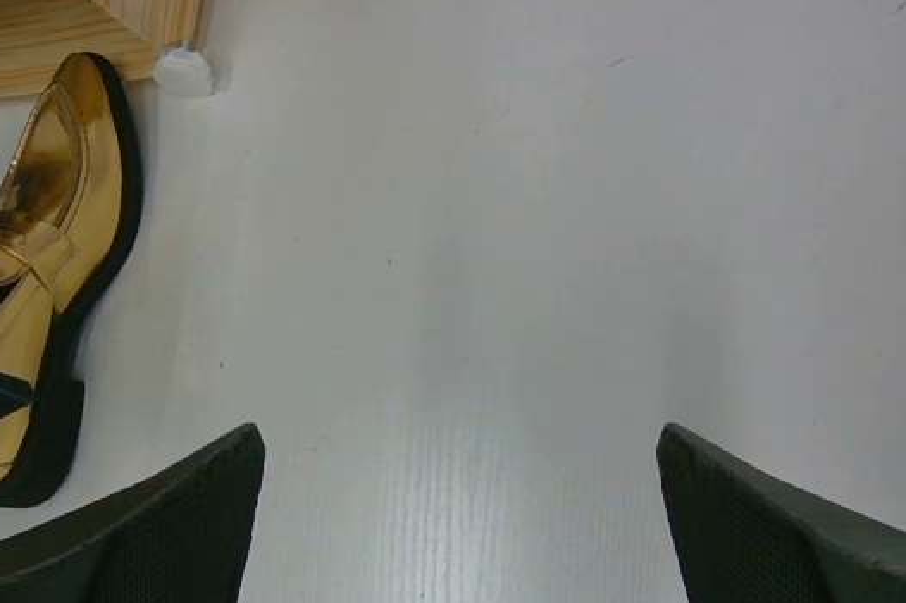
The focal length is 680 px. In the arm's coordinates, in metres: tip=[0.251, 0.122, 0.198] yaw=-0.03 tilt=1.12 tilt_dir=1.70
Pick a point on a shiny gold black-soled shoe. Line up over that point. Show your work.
Shiny gold black-soled shoe: pixel (11, 290)
Where the gripper would land: (584, 473)
Error right in the image ≈ -0.315 m
Error up in the image ≈ 0.106 m
Image right, in the arm's axes = (cos(yaw), sin(yaw)) = (cos(-0.03), sin(-0.03)) = (1.000, -0.030)
Image up, in the arm's axes = (-sin(yaw), cos(yaw)) = (0.030, 1.000)
Move = error right × image right + error up × image up = -0.315 × (1.000, -0.030) + 0.106 × (0.030, 1.000) = (-0.312, 0.115) m
New position = tip + move = (0.251, 0.122) + (-0.312, 0.115) = (-0.061, 0.237) m
Distance to move = √((-0.312)² + 0.115²) = 0.333 m
Lined up before the move (within 0.02 m)? 0.333 ≥ 0.02, so no
